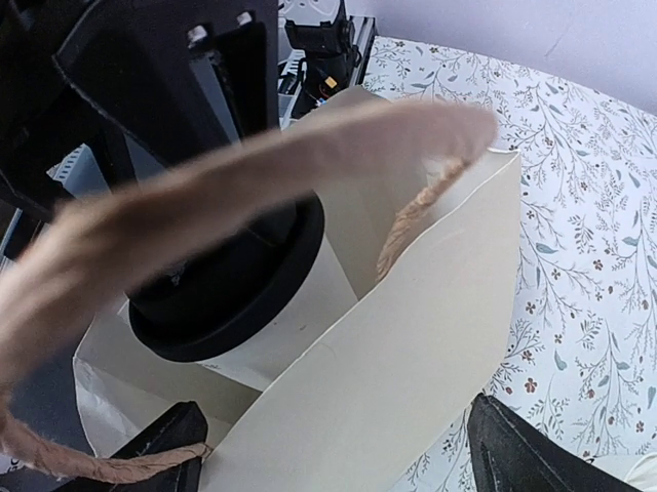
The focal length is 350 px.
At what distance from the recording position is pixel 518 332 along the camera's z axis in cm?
35.8

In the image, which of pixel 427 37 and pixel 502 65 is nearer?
pixel 502 65

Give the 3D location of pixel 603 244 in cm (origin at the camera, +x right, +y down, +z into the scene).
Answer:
(38.8, 0.1, 39.3)

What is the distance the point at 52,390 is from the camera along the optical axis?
13.71 inches

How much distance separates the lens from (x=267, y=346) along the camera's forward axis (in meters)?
0.109

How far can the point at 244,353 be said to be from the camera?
105mm

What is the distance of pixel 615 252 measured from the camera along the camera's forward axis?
0.386m

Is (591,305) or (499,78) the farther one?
(499,78)

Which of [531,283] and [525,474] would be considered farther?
[531,283]

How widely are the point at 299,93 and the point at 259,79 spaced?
1.532 feet

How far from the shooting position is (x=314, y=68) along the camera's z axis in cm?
47.5

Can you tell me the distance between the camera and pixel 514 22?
0.520 m

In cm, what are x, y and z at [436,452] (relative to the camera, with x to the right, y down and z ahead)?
(11.3, 22.1, 31.3)

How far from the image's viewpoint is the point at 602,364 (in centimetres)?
33.1

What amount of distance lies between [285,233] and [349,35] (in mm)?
432

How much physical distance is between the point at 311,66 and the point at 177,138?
1.549 ft

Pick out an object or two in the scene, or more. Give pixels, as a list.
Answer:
- twine handle [257,174]

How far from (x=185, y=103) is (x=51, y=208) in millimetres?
85
